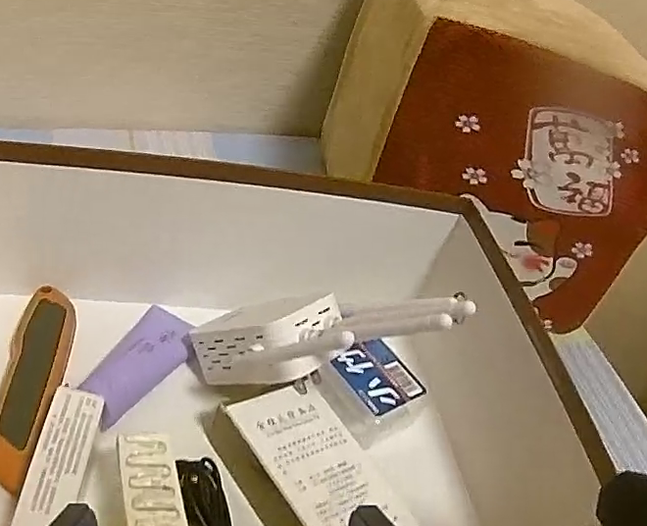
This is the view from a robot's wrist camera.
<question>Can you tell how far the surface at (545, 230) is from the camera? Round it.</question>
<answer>0.54 metres</answer>
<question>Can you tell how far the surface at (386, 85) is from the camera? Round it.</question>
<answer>0.50 metres</answer>
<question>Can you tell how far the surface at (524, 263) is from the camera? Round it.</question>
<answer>0.56 metres</answer>
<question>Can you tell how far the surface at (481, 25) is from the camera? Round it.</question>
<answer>0.44 metres</answer>
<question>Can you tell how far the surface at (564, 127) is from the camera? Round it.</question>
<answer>0.49 metres</answer>
